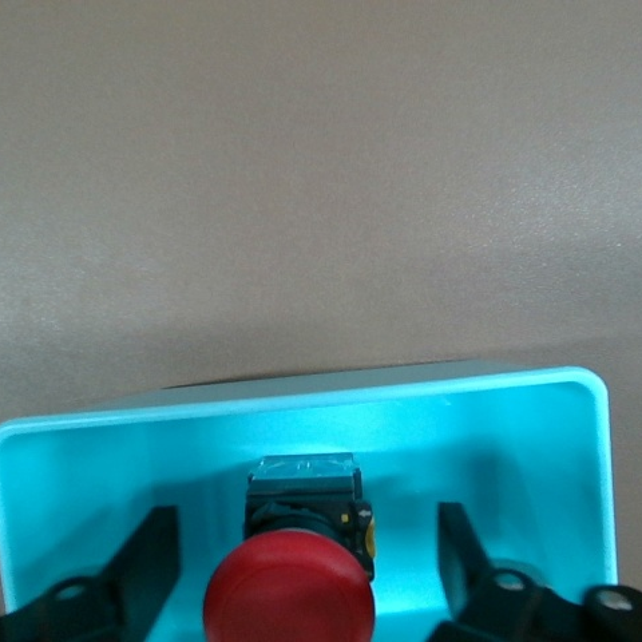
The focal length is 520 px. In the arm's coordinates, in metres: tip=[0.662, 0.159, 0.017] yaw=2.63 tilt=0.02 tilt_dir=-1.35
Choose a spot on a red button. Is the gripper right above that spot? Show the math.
Red button: at (289, 585)
Going straight down, the gripper lands at: (310, 522)
Error right in the image: about 0.000 m
Error up in the image: about 0.013 m (measured parallel to the ground, though from here the point appears below the landing spot)
Image right, in the arm's axes = (cos(yaw), sin(yaw)) = (cos(2.63), sin(2.63)) = (-0.872, 0.490)
Image up, in the arm's axes = (-sin(yaw), cos(yaw)) = (-0.490, -0.872)
Move = error right * image right + error up * image up = 0.000 * (-0.872, 0.490) + 0.013 * (-0.490, -0.872) = (-0.006, -0.011) m
Target = tip + move = (0.662, 0.159) + (-0.006, -0.011) = (0.656, 0.148) m
Length of the move = sqrt((-0.006)^2 + (-0.011)^2) = 0.013 m
Lined up (within 0.02 m)? 0.013 < 0.02, so yes
